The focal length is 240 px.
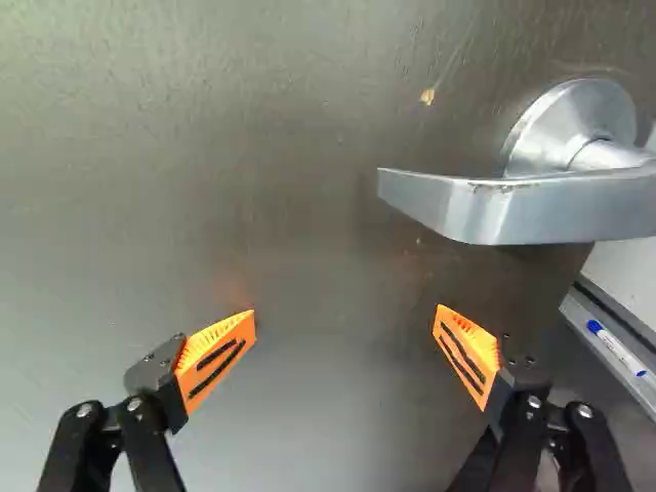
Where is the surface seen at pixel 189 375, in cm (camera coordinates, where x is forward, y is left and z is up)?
(11.8, 7.2, -5.8)

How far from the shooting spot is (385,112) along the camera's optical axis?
132 mm

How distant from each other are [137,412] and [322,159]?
0.145m

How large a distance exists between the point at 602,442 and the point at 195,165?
0.723 ft

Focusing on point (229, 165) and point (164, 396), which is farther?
point (229, 165)

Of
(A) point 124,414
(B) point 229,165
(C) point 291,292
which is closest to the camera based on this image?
(A) point 124,414

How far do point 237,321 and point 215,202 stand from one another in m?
0.079

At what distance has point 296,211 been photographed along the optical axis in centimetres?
15.3

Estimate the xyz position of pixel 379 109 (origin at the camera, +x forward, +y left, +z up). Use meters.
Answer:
(0.131, -0.023, 0.080)

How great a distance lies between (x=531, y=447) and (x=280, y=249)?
0.151 metres

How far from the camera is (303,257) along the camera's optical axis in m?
0.166

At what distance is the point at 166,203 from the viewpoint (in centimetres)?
14.4

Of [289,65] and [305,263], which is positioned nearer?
[289,65]

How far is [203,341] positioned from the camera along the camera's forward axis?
0.447 feet

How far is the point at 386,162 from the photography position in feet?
0.472

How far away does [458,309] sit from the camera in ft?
0.636

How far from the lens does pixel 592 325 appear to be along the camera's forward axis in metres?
0.465

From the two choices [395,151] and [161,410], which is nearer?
[161,410]

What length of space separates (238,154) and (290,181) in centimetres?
3.2

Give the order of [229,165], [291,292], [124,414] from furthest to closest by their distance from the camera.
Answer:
1. [291,292]
2. [229,165]
3. [124,414]

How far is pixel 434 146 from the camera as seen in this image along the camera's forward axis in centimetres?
14.2

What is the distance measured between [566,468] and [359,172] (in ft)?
0.540

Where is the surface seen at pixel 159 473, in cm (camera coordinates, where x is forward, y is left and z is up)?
(7.6, 5.7, -7.0)
